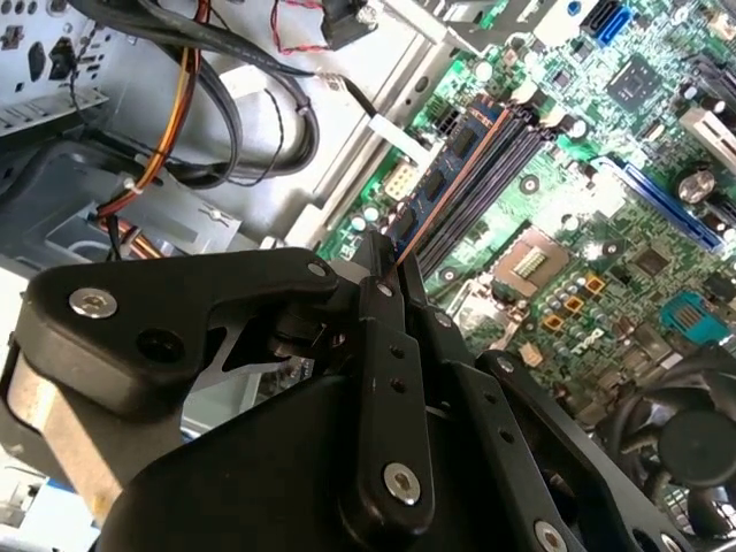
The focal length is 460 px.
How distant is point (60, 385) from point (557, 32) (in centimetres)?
11.9

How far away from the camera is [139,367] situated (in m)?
0.062

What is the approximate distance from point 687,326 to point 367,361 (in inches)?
11.91

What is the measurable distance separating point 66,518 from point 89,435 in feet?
0.501

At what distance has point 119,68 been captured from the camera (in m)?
0.245

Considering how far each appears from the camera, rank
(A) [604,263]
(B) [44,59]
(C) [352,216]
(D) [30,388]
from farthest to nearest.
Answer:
1. (A) [604,263]
2. (C) [352,216]
3. (B) [44,59]
4. (D) [30,388]

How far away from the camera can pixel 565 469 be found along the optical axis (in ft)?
0.306

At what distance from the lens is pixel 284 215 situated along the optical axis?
29.2 centimetres

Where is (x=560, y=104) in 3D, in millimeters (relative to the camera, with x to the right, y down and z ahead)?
(106, -93, 247)

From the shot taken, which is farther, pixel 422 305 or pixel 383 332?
pixel 422 305

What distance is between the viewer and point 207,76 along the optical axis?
0.216 metres

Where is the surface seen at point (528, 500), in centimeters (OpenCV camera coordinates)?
(2.4, 3.4, 6.8)

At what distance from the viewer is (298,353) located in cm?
10.7

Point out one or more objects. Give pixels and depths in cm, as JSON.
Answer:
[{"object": "ram", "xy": [444, 183], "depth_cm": 15.4}]

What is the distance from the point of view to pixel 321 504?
6.2 centimetres

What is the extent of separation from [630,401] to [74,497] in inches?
12.08

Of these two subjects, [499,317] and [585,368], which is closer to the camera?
[499,317]

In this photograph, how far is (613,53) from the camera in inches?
9.24
